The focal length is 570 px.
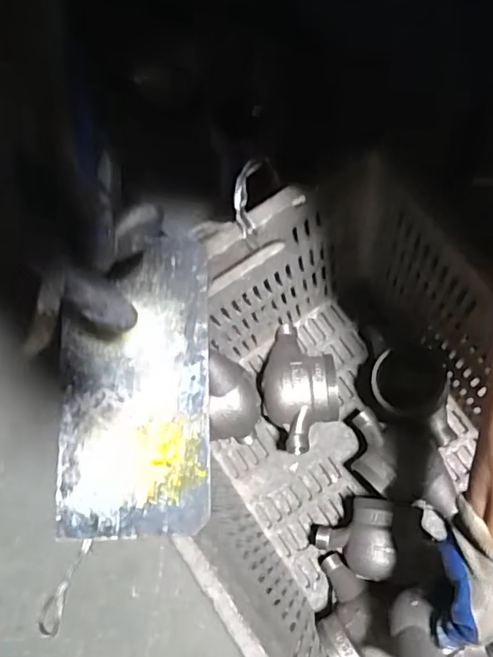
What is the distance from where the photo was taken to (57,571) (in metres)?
0.69

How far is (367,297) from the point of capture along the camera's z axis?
0.74m

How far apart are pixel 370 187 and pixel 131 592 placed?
52.0cm

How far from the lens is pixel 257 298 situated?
598mm

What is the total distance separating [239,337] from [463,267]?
0.948 ft

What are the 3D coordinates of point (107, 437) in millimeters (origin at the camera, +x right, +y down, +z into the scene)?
(-104, 88, 445)

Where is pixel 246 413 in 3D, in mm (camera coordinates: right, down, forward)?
(4, 97, 607)

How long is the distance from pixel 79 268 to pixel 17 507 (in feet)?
1.74

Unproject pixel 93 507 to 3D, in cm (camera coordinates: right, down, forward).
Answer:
(-11.3, 13.9, 43.0)

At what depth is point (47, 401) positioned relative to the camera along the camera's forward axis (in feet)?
2.53

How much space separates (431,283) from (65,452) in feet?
1.17

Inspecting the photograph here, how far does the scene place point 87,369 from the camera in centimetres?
46.6

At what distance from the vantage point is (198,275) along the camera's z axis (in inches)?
18.69

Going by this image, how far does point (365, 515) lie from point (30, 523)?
0.42m

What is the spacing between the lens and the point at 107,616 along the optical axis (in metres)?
0.65

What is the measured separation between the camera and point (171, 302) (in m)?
0.47

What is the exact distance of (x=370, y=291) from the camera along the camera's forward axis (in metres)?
0.71

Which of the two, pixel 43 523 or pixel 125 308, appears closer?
pixel 125 308

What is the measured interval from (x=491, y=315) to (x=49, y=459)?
57.0 centimetres
